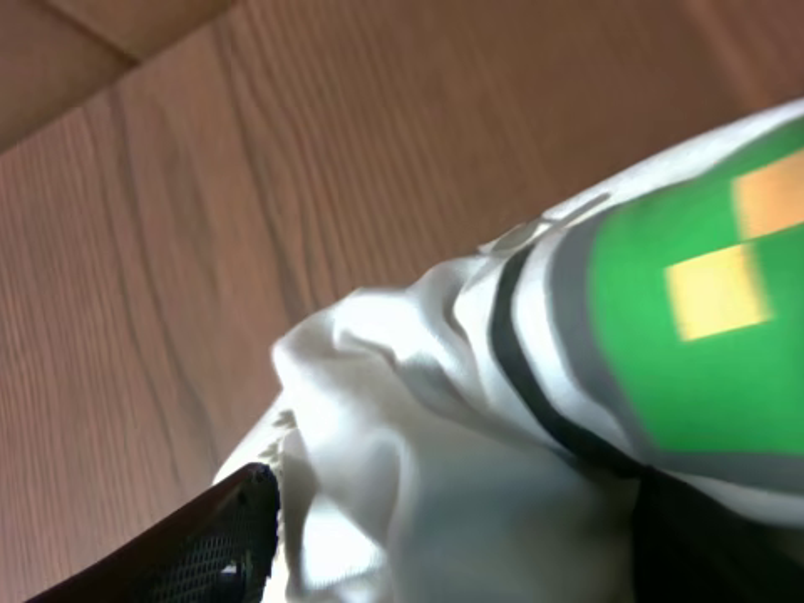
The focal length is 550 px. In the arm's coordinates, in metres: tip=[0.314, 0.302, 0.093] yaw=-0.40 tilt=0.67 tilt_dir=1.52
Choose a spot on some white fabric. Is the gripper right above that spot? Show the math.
White fabric: at (443, 508)
Spot straight below the gripper: (444, 495)
Gap right in the image ≈ 0.001 m
Gap up in the image ≈ -0.001 m
Image right, in the arm's axes = (cos(yaw), sin(yaw)) = (cos(-0.40), sin(-0.40)) = (0.921, -0.389)
Image up, in the arm's axes = (-sin(yaw), cos(yaw)) = (0.389, 0.921)
Move = gap right × image right + gap up × image up = 0.001 × (0.921, -0.389) + (-0.001) × (0.389, 0.921) = (0.001, -0.001) m
Target = tip + move = (0.314, 0.302) + (0.001, -0.001) = (0.315, 0.301) m
Length of the move = √(0.001² + (-0.001)²) = 0.001 m
Lined up (within 0.02 m)? 0.001 < 0.02, so yes
